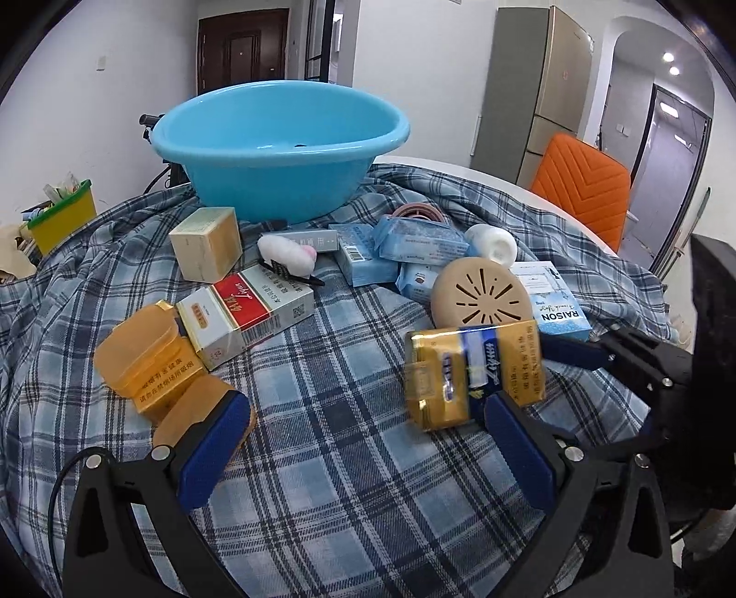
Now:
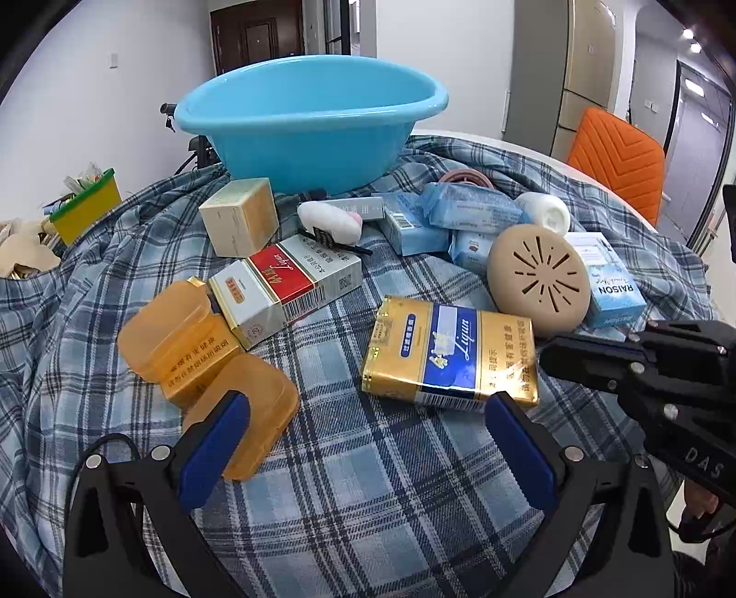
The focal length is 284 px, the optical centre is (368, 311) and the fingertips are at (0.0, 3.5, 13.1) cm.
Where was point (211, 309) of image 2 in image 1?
[178, 332]
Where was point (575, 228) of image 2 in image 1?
[525, 257]
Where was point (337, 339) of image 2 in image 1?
[290, 363]
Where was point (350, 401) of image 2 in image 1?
[300, 419]
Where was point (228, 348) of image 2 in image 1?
[193, 369]
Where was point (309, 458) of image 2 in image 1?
[264, 468]
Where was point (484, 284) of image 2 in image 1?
[427, 314]
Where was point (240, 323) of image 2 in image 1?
[204, 346]
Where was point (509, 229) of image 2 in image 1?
[454, 262]
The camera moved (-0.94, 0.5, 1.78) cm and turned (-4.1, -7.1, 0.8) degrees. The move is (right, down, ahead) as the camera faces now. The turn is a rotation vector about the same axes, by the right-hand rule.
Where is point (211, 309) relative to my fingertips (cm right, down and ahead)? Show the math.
In image 1: (178, 332)
Lens distortion: too large to triangulate
Estimated depth ≈ 14.1 cm
Right of the camera ≈ -8.8 cm
Down from the camera ≈ -0.1 cm
Offset = (right, down, depth) − fingertips = (-8.8, -0.1, 14.1) − (0.0, 3.5, 13.1) = (-8.8, -3.6, 1.0) cm
Would closing now pinch that exact spot? no
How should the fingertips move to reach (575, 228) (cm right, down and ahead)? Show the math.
In image 1: (525, 257)
Lens distortion: too large to triangulate
Estimated depth ≈ 21.4 cm
Right of the camera ≈ 20.3 cm
Down from the camera ≈ -8.1 cm
Offset = (right, down, depth) − fingertips = (20.3, -8.1, 21.4) − (0.0, 3.5, 13.1) = (20.3, -11.6, 8.3) cm
Would closing now pinch that exact spot? no
